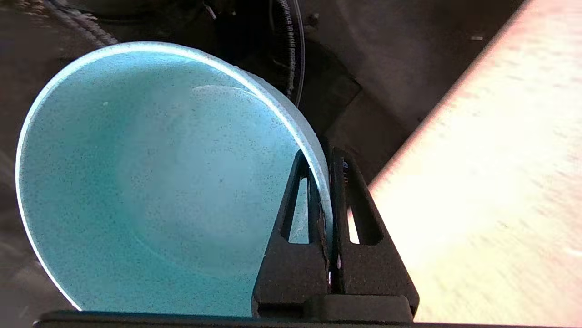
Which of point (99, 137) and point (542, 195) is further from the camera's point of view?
point (542, 195)

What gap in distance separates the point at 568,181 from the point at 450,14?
0.153 meters

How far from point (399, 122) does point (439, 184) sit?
0.173ft

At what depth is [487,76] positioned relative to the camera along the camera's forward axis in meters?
0.190

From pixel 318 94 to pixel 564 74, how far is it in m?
0.168

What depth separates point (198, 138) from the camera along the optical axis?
0.174 m

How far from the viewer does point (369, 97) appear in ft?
0.603

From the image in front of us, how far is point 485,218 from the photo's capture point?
21.3 cm

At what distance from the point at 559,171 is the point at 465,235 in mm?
82

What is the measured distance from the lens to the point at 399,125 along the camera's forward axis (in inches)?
7.45

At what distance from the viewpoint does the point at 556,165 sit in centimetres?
21.2

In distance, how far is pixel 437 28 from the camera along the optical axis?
179 mm

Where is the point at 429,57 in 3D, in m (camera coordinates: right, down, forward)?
(0.085, -0.068, 0.182)

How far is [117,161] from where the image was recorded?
170mm

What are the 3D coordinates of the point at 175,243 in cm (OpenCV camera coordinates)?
(-7.3, 4.8, 18.5)

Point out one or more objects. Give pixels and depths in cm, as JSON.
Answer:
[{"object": "teal bowl", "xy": [159, 182], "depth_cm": 18.0}]
